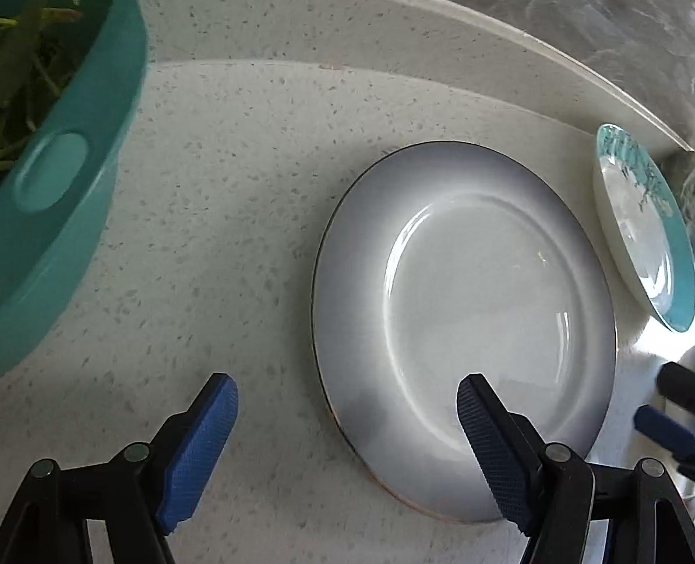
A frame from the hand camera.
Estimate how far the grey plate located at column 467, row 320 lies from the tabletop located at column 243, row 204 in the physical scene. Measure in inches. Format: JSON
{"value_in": 5.1}

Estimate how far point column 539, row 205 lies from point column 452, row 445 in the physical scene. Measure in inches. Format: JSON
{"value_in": 6.4}

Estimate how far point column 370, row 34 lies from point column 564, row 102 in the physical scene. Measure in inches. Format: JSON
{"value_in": 8.2}

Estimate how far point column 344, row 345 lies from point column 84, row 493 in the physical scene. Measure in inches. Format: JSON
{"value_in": 4.5}

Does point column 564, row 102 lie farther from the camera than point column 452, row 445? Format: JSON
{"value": true}

